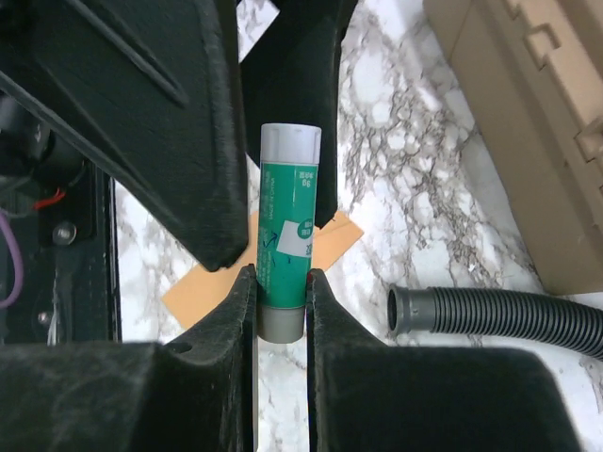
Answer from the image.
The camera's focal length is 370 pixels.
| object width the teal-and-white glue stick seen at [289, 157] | 1.8cm |
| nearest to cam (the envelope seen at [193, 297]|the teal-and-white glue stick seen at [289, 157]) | the teal-and-white glue stick |
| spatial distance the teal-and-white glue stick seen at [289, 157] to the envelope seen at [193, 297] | 34.3cm |
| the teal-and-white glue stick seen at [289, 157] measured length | 7.3cm |
